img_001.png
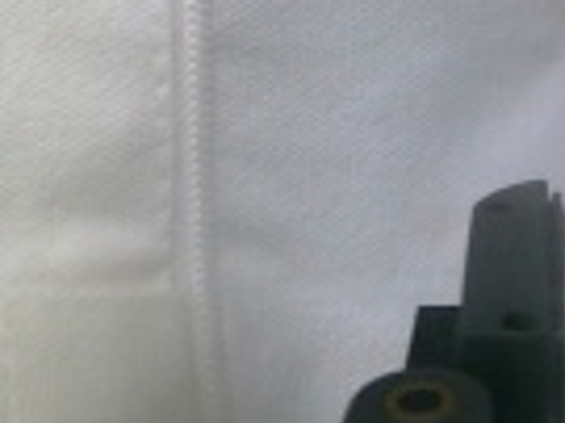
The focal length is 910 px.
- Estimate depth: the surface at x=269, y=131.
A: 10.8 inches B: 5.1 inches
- B
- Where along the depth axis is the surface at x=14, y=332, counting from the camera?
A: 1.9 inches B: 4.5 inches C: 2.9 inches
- B
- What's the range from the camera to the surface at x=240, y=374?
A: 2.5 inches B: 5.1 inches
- B
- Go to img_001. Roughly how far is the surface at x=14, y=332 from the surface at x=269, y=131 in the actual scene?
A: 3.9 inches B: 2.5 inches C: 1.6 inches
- C
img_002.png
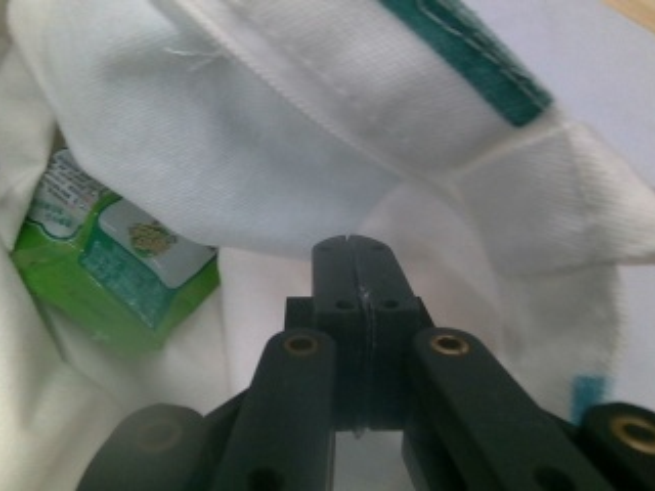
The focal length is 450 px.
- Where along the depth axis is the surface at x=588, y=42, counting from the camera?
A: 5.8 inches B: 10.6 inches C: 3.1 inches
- B
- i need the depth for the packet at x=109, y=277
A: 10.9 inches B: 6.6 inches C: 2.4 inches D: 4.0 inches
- B
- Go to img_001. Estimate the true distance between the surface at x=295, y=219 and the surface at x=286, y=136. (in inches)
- 0.5 inches
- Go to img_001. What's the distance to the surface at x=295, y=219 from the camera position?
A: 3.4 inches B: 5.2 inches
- B
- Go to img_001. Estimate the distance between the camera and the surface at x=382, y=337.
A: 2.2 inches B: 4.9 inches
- B
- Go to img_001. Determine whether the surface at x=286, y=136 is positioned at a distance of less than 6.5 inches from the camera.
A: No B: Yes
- B
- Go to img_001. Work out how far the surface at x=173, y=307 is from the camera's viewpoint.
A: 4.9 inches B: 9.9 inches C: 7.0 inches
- A
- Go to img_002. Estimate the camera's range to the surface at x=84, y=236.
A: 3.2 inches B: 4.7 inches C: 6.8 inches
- C
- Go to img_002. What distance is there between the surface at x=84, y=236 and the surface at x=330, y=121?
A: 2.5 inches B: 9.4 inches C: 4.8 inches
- C
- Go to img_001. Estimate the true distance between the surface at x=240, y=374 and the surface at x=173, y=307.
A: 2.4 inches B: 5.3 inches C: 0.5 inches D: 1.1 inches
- C
